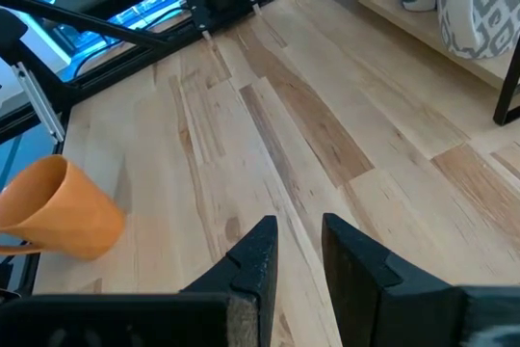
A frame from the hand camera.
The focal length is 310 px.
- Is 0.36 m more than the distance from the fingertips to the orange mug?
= Yep
